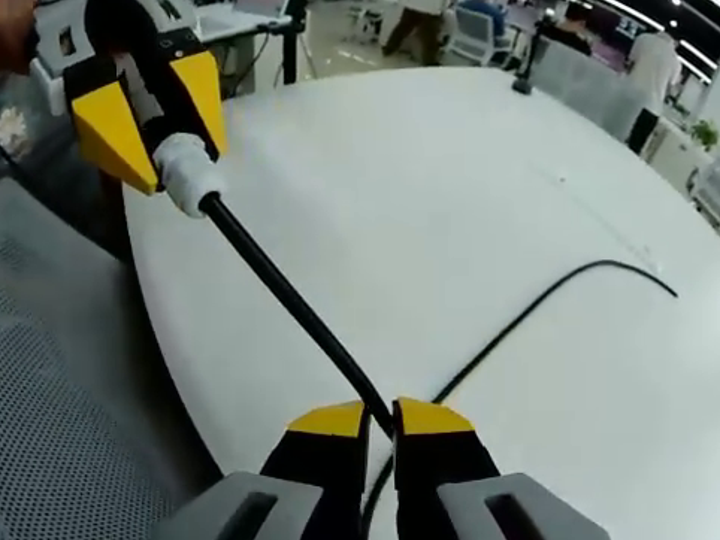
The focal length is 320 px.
viewer distance to the gland @ (184, 170) (m) = 0.093
point (129, 288) camera distance (m) = 0.267
point (342, 93) depth (from camera) (m) = 0.565
point-to-point distance point (371, 457)–the gland @ (184, 170) (m) = 0.207
more distant of point (430, 51) / point (253, 328) = point (430, 51)
